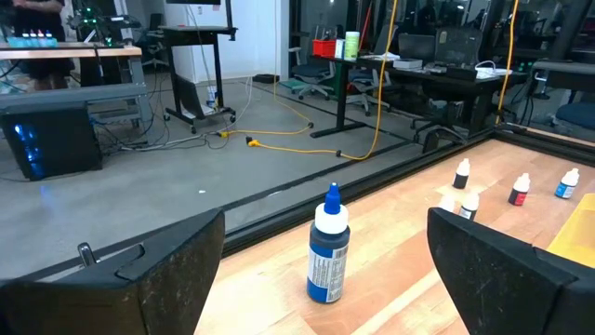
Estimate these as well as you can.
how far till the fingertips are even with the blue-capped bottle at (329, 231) Estimated 4.6 in.
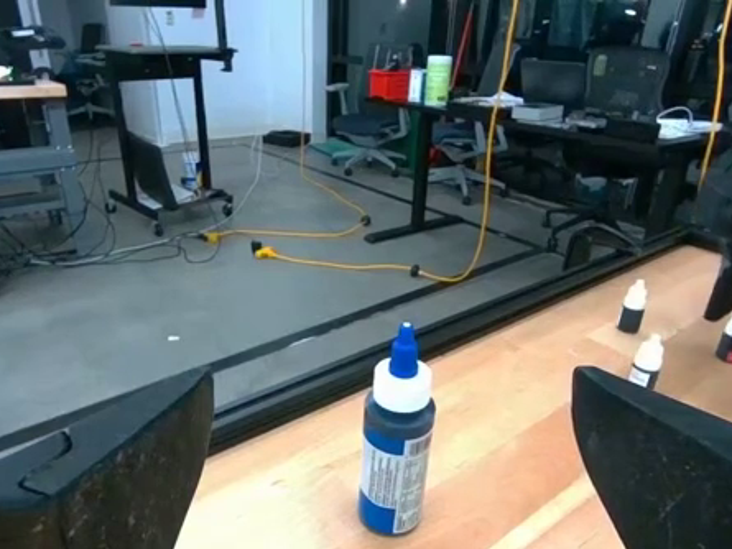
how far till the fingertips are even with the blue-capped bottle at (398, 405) Estimated 4.6 in.
